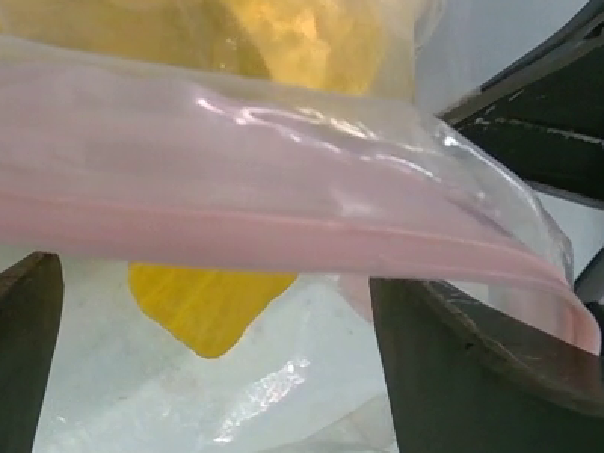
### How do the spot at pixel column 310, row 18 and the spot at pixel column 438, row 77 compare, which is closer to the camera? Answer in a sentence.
Between the spot at pixel column 310, row 18 and the spot at pixel column 438, row 77, the one that comes first in depth is the spot at pixel column 310, row 18.

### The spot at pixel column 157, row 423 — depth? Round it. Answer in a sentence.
From the lens, the spot at pixel column 157, row 423 is about 9 inches away.

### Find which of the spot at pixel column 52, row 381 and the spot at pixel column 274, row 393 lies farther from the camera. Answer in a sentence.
Between the spot at pixel column 274, row 393 and the spot at pixel column 52, row 381, the one that lies farther from the camera is the spot at pixel column 274, row 393.

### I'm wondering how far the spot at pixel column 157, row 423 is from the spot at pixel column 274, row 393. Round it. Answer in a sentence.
The 3D distance between the spot at pixel column 274, row 393 and the spot at pixel column 157, row 423 comes to 2 inches.

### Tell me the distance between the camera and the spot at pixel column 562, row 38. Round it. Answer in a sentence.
The spot at pixel column 562, row 38 sits 10 inches from the camera.

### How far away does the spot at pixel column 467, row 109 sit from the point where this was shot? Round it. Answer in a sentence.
In camera coordinates, the spot at pixel column 467, row 109 has a depth of 10 inches.

